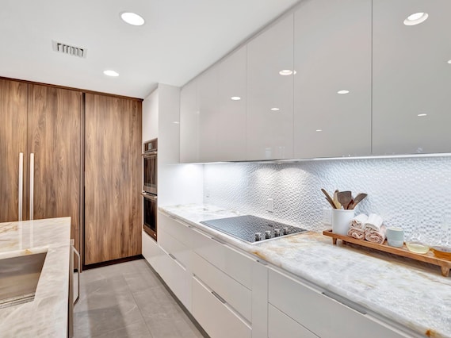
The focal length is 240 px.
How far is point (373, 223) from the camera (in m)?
1.345
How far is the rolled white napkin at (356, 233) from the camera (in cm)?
137.4
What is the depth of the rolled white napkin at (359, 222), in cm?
140.5
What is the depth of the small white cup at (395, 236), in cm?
124.7
